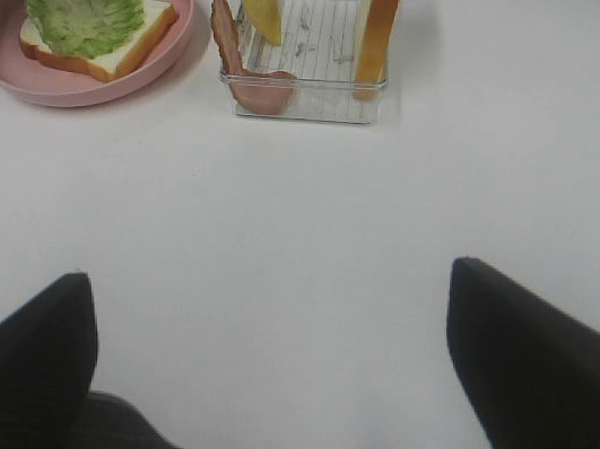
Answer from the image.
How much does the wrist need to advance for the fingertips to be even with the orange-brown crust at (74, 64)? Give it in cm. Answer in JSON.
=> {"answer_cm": 41.5}
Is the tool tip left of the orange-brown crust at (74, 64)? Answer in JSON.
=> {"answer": false}
